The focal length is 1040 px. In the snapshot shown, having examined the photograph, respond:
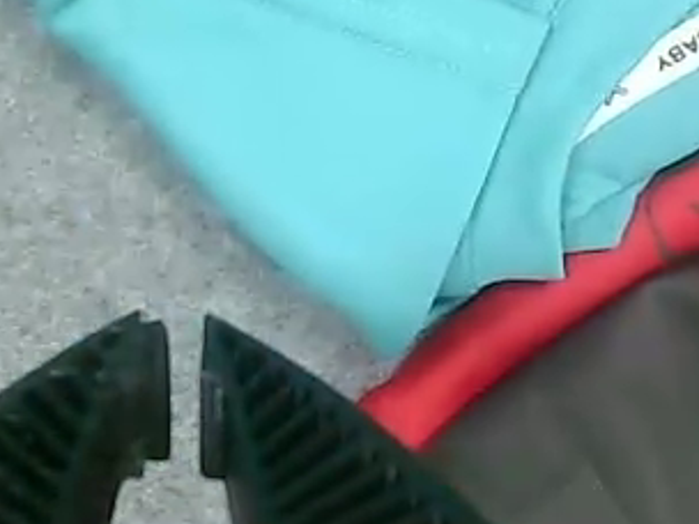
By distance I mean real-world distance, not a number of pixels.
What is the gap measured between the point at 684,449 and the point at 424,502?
16.9cm

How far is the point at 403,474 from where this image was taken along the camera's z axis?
105mm

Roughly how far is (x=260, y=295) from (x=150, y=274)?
0.028 meters

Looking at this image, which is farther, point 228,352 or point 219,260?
point 219,260

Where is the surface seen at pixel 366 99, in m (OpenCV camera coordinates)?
(0.004, -0.037, 0.237)

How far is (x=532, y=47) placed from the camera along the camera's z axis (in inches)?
9.57

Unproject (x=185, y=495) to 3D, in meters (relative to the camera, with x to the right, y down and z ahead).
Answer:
(-0.042, 0.060, 0.269)

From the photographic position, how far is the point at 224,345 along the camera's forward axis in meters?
0.129

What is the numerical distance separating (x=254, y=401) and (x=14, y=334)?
142 millimetres

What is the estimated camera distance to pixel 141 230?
24.1 cm

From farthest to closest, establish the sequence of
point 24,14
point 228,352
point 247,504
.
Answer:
point 24,14 > point 228,352 > point 247,504

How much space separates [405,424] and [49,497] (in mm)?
151

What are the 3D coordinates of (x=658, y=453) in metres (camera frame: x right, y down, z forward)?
(0.070, 0.044, 0.252)

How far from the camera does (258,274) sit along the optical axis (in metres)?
0.252

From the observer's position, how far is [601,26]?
247 millimetres

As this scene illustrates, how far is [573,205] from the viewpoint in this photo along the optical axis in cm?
24.9

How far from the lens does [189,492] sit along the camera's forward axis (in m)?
0.269

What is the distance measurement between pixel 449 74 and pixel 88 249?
93mm

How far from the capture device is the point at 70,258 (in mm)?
239

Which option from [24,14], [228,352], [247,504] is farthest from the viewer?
[24,14]

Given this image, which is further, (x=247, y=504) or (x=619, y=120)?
(x=619, y=120)

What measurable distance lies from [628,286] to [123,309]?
0.393ft

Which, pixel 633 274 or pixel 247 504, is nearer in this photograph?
pixel 247 504
